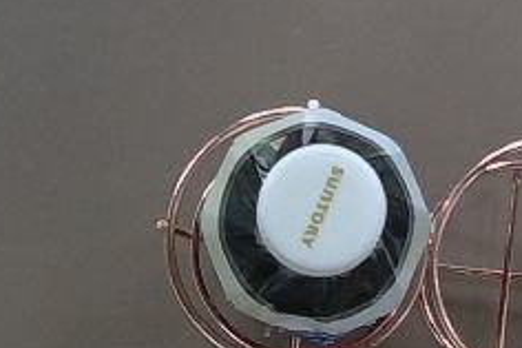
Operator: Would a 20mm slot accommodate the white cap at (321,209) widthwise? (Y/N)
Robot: N
